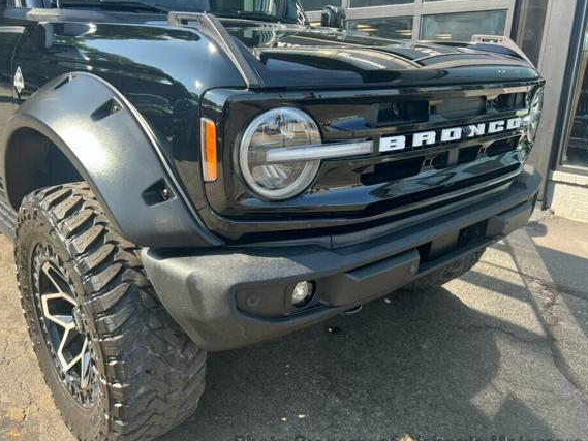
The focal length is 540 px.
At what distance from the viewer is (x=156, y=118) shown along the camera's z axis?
65.1 inches

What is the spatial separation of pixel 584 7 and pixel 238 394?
466 cm

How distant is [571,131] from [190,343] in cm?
481

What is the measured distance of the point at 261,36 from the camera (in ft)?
6.96

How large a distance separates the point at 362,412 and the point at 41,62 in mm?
2003

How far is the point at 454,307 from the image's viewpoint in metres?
3.32

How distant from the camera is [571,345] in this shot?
2987 mm

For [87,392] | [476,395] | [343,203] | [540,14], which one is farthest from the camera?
[540,14]

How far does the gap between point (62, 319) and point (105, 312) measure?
556 millimetres

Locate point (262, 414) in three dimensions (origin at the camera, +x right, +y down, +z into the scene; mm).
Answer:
(-134, 837, 2337)

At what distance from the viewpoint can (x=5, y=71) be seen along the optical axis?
2.52 m

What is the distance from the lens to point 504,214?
2.36m

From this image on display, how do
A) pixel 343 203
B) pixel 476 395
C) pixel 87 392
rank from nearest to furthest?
1. pixel 343 203
2. pixel 87 392
3. pixel 476 395

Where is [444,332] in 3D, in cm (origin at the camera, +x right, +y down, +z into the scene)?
(84, 62, 303)

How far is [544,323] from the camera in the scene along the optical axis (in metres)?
3.21

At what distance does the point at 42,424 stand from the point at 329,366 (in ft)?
4.25

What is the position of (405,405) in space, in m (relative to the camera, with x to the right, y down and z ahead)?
(0.49, 0.82, 2.41)

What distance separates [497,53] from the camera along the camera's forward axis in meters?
2.80

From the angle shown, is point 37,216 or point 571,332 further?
point 571,332

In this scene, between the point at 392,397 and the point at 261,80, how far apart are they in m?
1.61

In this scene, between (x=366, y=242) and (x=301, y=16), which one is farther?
(x=301, y=16)

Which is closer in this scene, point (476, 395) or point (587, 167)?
point (476, 395)

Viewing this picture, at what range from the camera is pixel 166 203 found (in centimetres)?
160
